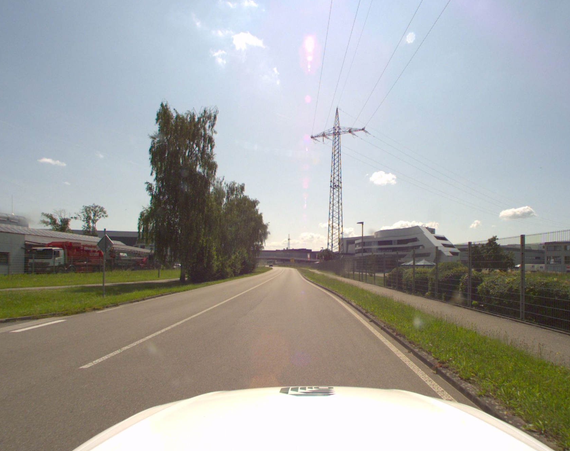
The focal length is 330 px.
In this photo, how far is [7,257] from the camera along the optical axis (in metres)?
34.7

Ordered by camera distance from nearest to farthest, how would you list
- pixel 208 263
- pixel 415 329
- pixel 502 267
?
pixel 415 329, pixel 502 267, pixel 208 263

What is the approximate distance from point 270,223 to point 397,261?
179 feet

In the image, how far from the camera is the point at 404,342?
18.6 feet

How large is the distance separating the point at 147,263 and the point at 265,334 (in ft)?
170

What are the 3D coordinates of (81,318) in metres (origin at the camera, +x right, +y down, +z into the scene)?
(-6.11, 2.79, 10.00)

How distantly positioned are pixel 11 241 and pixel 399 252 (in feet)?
126

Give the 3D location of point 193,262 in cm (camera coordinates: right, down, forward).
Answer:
(-860, 351, 3145)

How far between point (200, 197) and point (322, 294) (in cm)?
1499

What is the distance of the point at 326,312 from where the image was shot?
32.5 ft

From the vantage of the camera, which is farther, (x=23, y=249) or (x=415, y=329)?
(x=23, y=249)

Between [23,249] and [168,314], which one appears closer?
[168,314]

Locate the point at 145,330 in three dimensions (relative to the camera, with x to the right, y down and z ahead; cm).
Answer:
(-340, 255, 800)

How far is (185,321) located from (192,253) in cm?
2049

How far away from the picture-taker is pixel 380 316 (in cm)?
815

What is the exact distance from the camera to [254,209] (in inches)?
2366

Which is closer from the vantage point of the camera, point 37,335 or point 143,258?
point 37,335

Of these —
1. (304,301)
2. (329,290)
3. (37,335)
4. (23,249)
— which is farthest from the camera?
(23,249)

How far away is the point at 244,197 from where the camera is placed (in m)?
60.2

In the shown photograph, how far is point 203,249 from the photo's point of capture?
31.2 m

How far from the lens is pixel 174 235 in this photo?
1124 inches

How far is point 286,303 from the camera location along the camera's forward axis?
12710 mm

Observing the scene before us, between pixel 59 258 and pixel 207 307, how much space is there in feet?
105
